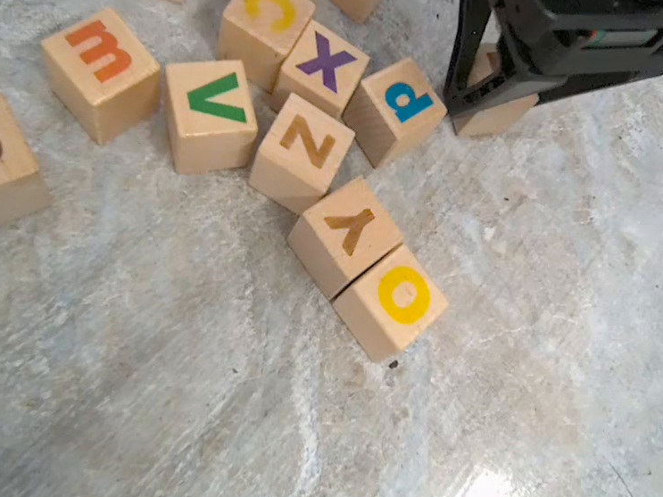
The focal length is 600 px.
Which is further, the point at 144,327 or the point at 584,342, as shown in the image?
the point at 584,342

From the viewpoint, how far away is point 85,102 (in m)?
0.219

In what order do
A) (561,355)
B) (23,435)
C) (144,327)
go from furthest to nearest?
(561,355)
(144,327)
(23,435)

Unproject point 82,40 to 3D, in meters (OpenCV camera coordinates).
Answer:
(-0.089, -0.070, 0.222)

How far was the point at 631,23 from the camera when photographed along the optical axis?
192 mm

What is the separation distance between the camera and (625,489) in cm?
26.2

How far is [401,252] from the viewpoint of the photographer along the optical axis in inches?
9.16

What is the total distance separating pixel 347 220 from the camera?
0.230m

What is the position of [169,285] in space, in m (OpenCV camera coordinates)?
(-0.062, 0.013, 0.235)

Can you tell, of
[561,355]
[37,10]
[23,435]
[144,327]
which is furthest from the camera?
[561,355]

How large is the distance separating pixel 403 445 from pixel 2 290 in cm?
15.8

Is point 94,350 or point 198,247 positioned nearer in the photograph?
point 94,350

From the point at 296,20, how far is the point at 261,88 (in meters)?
0.034

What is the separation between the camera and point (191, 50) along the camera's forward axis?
0.267 m

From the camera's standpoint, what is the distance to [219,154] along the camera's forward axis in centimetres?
24.1

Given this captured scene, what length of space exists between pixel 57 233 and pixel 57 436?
0.224 feet

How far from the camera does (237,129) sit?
0.749 feet

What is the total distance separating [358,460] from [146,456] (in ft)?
0.255

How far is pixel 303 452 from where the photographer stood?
23.0cm

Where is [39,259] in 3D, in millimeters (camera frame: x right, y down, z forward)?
(-105, 3, 225)

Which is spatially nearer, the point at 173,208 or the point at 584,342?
the point at 173,208

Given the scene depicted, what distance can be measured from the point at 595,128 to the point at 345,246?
0.590 ft

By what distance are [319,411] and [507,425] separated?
0.084m
